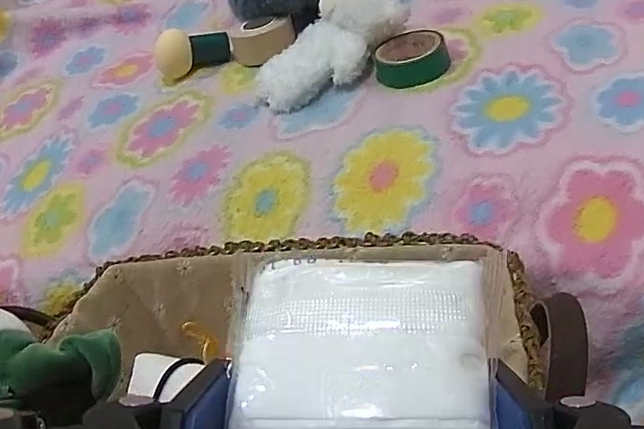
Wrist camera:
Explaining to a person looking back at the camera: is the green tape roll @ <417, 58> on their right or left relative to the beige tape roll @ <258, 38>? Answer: left
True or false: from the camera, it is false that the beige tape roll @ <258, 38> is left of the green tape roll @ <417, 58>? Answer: false
